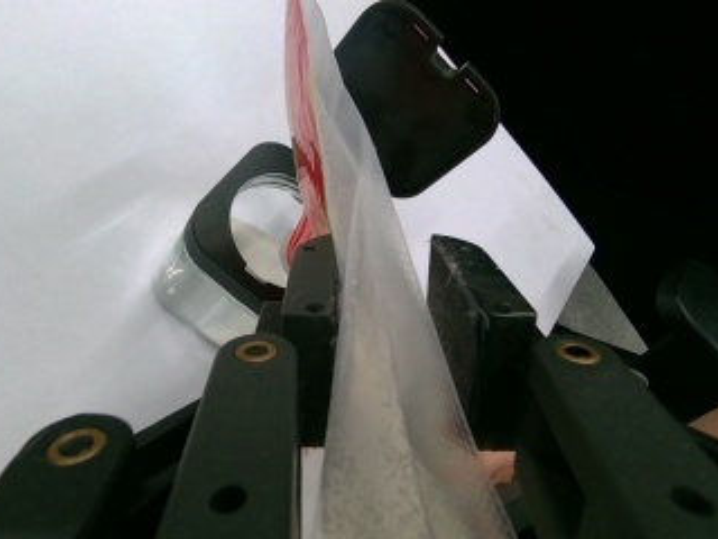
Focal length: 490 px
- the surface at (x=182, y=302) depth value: 9.6 in
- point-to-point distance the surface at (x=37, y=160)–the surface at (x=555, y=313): 15.7 in
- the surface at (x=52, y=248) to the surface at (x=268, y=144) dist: 4.8 in
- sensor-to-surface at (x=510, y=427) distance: 3.4 in
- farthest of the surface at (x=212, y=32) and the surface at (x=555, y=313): The surface at (x=555, y=313)
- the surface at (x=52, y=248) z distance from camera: 9.3 in
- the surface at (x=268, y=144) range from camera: 8.9 in
